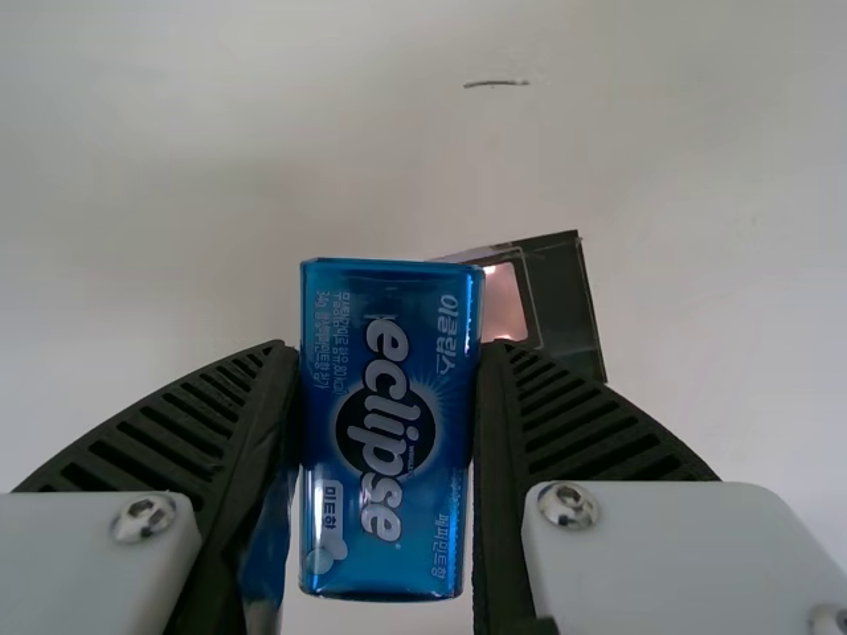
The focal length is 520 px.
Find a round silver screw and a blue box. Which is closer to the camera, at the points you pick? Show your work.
Round silver screw: pixel (569, 506), depth ≈ 6.6 cm
Blue box: pixel (389, 347), depth ≈ 10.9 cm
Comparison: 6.6 < 10.9
Answer: round silver screw
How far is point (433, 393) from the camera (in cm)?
11.0
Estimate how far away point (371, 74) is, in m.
0.172
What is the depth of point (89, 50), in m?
0.163
